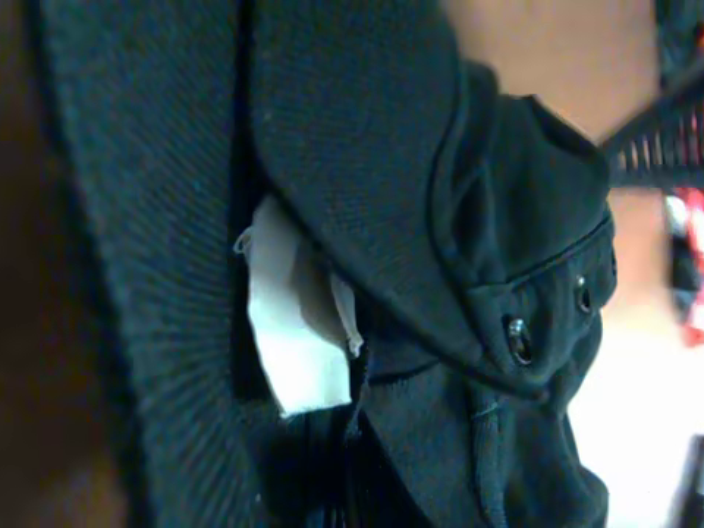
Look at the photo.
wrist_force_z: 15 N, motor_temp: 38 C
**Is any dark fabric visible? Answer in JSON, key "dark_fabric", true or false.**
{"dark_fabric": true}

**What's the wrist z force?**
The wrist z force reads 15 N.

**What's the distance from my viewpoint to the black cloth at pixel (409, 175)? Report lengths in centimetres.**
Close to 12.1 cm.

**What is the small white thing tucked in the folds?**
It looks like a white fabric tag or label.

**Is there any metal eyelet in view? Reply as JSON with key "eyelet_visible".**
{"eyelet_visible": true}

**Camera-to-point (236, 288) range? Report lengths in centimetres.**
Its depth is about 9.7 cm.

**Give the 3D distance separating point (203, 135) and the black cloth at pixel (409, 175). Report lengths in centimetres.**
They're about 5.4 cm apart.

**How much farther into the scene does point (423, 128) lie than point (21, 348)? Report lengths in centimetres.**
by 3.6 cm

